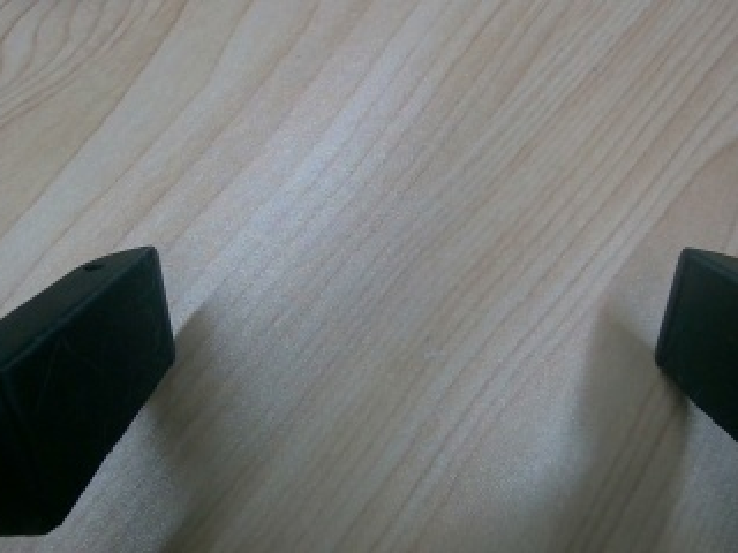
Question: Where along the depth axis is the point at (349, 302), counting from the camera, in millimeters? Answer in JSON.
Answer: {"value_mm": 99}

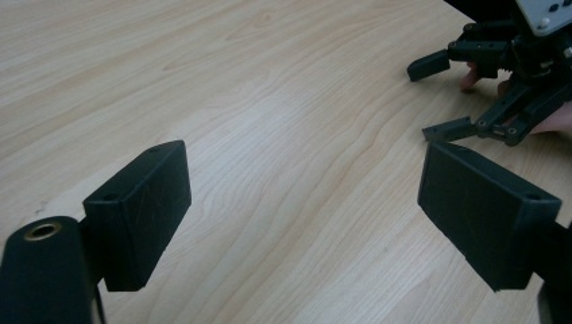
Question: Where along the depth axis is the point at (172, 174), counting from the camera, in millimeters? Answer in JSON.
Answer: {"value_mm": 86}

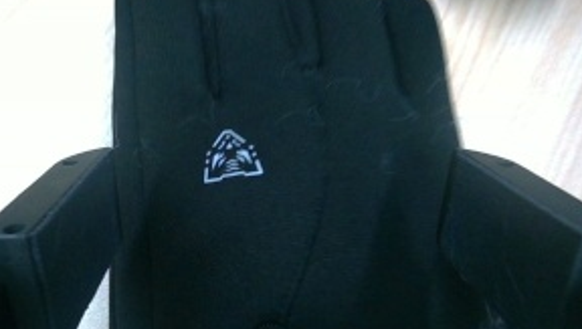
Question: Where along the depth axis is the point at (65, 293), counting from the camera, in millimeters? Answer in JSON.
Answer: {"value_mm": 74}

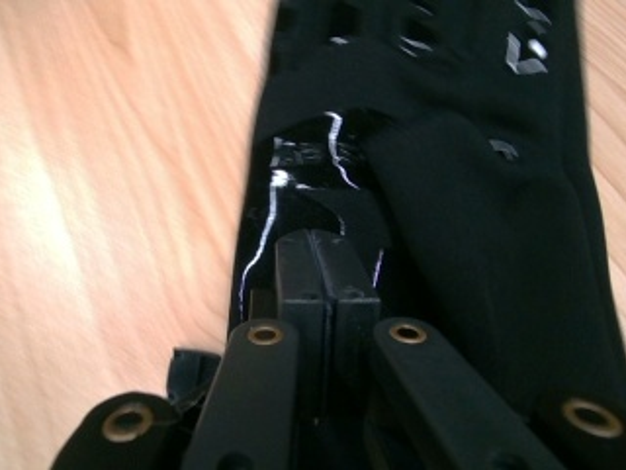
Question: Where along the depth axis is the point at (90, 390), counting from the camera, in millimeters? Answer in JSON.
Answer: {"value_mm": 106}

